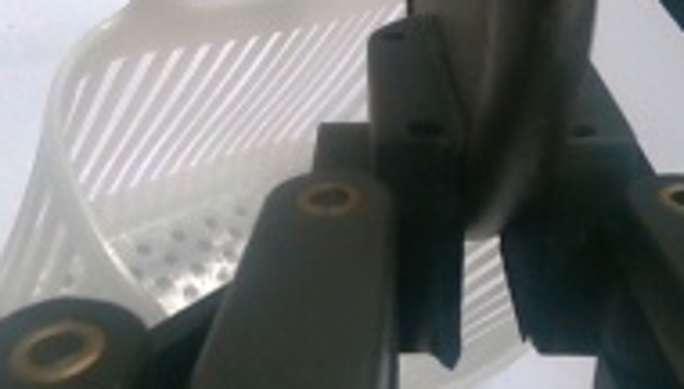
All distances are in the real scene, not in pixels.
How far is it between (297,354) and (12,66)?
0.682 ft

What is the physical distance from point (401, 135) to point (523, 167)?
0.60 inches

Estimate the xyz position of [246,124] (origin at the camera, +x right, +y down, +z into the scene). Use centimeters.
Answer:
(-2.7, -2.1, 23.1)

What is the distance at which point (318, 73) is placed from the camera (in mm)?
224

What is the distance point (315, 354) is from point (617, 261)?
3.6cm

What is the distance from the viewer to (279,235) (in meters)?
0.078

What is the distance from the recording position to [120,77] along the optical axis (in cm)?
16.2

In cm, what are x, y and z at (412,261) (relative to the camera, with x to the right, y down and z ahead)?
(0.8, 0.7, 8.8)

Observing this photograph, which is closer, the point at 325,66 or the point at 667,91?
the point at 325,66

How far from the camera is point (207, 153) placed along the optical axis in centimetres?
23.6

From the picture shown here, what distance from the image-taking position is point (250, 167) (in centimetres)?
25.4

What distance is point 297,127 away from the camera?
0.848ft

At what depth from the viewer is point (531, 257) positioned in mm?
88

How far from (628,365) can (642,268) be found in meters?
0.012

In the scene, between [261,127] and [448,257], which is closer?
[448,257]

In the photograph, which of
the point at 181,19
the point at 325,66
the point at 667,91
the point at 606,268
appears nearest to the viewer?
the point at 606,268

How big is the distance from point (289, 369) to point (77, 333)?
0.019m

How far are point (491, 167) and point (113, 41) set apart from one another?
0.090 m

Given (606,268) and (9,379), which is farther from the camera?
(606,268)

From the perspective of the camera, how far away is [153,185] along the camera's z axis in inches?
9.06

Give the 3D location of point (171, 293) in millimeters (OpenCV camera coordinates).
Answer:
(-47, 27, 225)

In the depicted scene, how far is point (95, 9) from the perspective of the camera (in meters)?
0.267

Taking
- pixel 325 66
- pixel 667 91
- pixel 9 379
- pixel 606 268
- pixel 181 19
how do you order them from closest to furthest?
pixel 9 379 < pixel 606 268 < pixel 181 19 < pixel 325 66 < pixel 667 91
